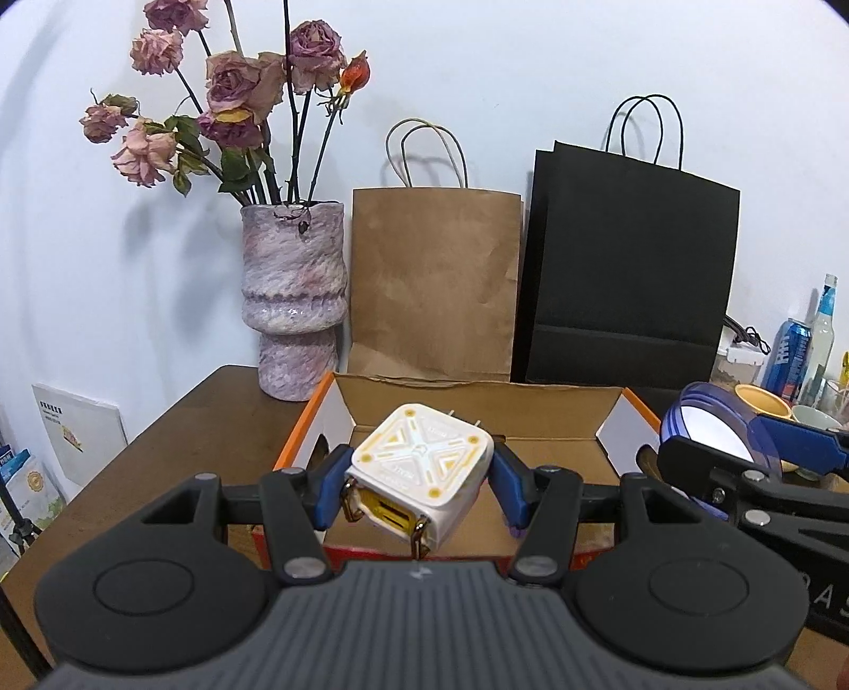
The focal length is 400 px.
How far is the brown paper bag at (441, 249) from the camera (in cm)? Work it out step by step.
Real span ~ 20.6 cm
Edges: (352, 245), (518, 253)
Span in the image = sqrt((518 - 352)**2 + (253 - 245)**2) = 166 px
Depth = focal length * real span / span in the image = 400 * 20.6 / 166 = 49.6 cm
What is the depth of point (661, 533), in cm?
6.1
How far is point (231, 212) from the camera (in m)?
0.52
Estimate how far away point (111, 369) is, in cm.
64.7
